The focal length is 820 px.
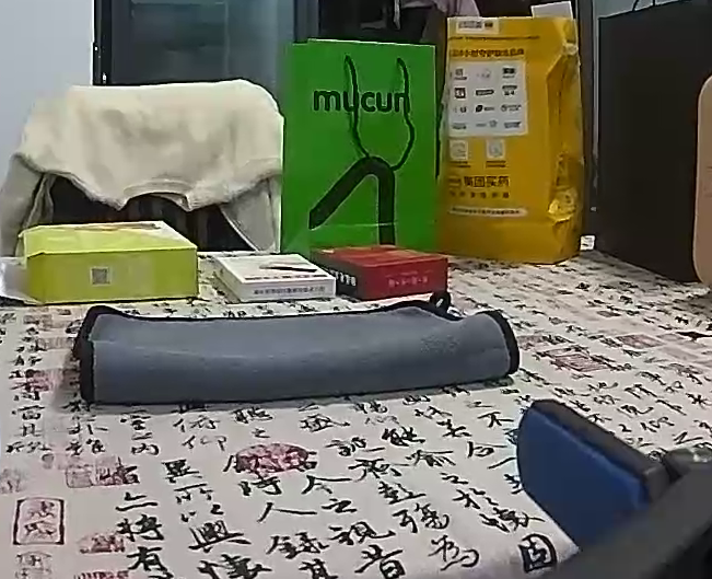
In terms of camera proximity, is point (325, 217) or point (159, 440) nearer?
point (159, 440)

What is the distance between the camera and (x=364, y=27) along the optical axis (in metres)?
3.494

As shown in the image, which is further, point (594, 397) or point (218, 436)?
point (594, 397)

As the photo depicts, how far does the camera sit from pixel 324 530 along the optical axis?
358 mm

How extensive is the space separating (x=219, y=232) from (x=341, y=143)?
34.69 inches

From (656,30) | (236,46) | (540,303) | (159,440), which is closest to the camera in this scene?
(159,440)

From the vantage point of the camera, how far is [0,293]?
0.751 metres

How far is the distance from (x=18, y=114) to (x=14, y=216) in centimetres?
60.3

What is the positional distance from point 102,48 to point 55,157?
81.1 cm

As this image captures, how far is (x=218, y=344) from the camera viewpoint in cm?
56.4

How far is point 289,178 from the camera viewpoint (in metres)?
1.004

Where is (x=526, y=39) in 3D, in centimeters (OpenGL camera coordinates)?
(21.6, 30.2, -96.4)

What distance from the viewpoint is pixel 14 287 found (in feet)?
2.620

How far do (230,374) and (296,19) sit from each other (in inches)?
83.38

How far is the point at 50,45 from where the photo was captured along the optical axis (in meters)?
2.087

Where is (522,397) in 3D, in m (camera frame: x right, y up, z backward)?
(0.110, -0.072, -0.530)

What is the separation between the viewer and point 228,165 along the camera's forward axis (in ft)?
5.775

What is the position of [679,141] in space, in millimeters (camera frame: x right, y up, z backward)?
(385, 165, -901)

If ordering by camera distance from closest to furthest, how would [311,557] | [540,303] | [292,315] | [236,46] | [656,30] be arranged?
[311,557] < [292,315] < [540,303] < [656,30] < [236,46]

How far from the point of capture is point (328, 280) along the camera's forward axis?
2.674ft

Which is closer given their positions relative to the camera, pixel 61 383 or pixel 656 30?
pixel 61 383

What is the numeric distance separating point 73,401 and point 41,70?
1.852 meters

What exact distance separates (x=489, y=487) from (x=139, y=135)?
1.459m
